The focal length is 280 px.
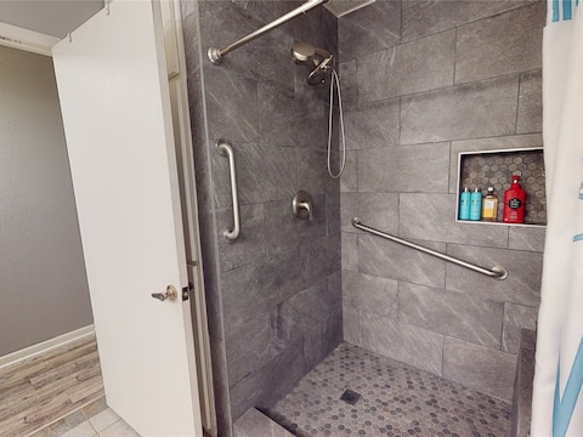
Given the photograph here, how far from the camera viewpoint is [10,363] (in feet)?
7.20

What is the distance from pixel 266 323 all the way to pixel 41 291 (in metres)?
2.07

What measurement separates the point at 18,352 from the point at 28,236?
2.90ft

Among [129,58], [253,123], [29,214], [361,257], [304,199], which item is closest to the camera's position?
[129,58]

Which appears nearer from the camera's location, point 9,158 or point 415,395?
point 415,395

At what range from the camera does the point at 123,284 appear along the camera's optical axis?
133 centimetres

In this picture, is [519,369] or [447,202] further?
[447,202]

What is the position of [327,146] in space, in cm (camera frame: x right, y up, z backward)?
(24, 47, -177)

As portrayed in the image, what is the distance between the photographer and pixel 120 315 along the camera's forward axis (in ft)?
4.61

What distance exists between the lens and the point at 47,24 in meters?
1.40

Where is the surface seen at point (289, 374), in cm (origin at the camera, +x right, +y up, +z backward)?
(0, -91, -162)

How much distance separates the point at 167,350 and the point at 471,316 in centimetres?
156

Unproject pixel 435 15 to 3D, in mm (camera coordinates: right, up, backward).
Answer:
(764, 1069, -1406)

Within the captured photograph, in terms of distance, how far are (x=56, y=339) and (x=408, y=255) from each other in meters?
2.85

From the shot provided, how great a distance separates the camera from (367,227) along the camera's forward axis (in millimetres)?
1815

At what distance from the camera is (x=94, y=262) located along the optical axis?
4.90ft

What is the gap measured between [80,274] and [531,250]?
3.25 metres

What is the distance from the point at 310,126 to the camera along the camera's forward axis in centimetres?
163

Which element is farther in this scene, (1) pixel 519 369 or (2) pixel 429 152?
(2) pixel 429 152

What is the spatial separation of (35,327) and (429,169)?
312 centimetres

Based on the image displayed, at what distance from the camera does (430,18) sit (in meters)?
1.42

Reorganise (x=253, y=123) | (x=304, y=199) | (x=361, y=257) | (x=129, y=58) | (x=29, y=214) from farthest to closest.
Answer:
(x=29, y=214) → (x=361, y=257) → (x=304, y=199) → (x=253, y=123) → (x=129, y=58)

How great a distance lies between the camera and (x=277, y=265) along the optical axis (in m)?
1.49
